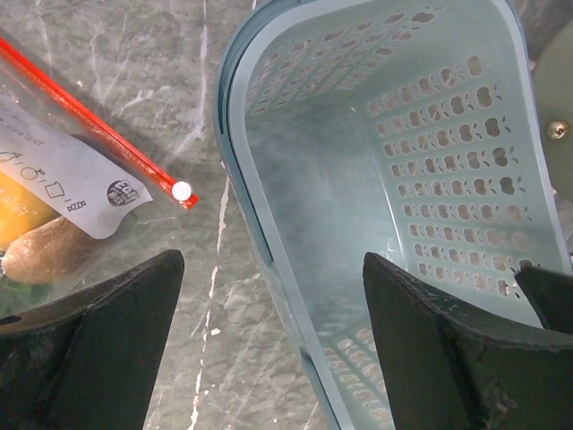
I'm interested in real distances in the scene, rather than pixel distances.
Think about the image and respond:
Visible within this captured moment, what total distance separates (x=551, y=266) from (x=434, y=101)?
14.6cm

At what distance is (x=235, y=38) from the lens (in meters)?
0.16

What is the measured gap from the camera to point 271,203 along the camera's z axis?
1.139 ft

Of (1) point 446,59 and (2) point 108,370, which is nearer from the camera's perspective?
(2) point 108,370

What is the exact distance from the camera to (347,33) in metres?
0.21

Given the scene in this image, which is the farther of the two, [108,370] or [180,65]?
[180,65]

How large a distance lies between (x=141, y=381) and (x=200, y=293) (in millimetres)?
223

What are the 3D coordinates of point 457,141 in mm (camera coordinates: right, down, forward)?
(134, -59, 272)

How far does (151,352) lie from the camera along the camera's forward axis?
0.12 m

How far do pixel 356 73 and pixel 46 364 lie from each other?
306 mm

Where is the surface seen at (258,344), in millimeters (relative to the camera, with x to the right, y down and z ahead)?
(-27, 128, 352)

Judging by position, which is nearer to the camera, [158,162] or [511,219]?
[511,219]

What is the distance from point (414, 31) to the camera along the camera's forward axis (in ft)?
0.78

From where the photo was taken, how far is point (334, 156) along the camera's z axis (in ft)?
1.20

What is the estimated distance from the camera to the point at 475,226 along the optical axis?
290mm

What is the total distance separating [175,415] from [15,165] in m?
0.26

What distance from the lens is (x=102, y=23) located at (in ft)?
0.96
